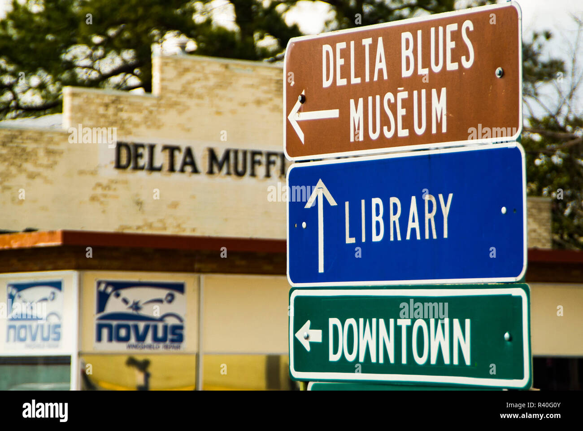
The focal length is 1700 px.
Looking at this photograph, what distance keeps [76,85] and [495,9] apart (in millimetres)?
46544

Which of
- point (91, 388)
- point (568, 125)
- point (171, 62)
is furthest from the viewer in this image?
point (568, 125)

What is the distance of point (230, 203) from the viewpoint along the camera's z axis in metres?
32.7

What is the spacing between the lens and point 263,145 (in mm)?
33406

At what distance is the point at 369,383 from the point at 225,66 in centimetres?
2677

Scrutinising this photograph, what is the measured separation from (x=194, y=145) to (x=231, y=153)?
37.4 inches

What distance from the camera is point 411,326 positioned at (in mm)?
6898

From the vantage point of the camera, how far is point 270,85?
112 feet

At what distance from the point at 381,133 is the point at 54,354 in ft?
52.1

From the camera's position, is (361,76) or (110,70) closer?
(361,76)

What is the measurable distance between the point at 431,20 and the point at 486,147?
0.81m

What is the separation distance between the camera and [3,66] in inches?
2125

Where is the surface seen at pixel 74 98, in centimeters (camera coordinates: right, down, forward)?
(-392, -211, 3067)

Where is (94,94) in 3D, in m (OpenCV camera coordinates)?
(-3.61, -2.22, 31.20)

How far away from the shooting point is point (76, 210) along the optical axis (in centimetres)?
3014

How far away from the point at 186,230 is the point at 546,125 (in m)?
20.9

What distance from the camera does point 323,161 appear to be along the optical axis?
7.69m

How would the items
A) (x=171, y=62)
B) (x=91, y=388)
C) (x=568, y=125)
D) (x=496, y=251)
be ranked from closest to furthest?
(x=496, y=251)
(x=91, y=388)
(x=171, y=62)
(x=568, y=125)

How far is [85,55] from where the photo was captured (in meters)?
54.0

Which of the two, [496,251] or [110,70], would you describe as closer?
[496,251]

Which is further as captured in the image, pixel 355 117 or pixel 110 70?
pixel 110 70

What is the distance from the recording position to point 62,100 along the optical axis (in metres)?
53.6

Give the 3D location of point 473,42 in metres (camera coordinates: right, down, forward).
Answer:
(0.74, -0.71, 6.96)
